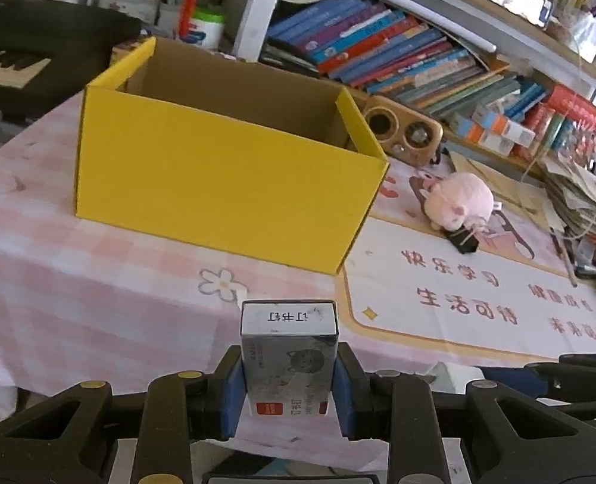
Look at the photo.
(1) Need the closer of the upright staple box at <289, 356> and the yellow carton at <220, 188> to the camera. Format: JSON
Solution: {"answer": "upright staple box"}
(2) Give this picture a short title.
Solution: Small Box in the Gripper
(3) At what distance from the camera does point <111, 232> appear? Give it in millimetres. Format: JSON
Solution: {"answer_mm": 341}
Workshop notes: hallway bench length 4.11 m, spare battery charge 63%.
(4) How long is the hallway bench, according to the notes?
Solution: 4.11 m
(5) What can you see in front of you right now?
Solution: I see a small box between my gripper's fingers, with an open yellow box, a pink plush toy and rows of books beyond it on and around a table with a pink checked cloth.
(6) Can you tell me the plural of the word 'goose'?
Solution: Geese
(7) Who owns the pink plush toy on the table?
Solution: I can't tell that from the photo.
